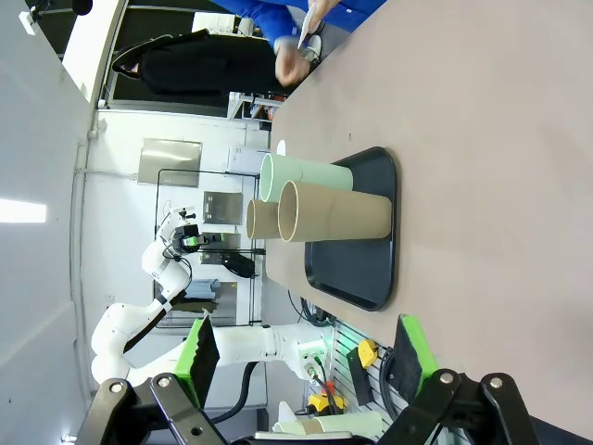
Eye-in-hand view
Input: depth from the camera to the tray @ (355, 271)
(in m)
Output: about 0.594m
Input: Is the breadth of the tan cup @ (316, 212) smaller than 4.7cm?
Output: no
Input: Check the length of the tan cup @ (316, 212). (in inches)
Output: about 6.6in
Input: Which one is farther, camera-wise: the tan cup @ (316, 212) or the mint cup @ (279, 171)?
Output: the mint cup
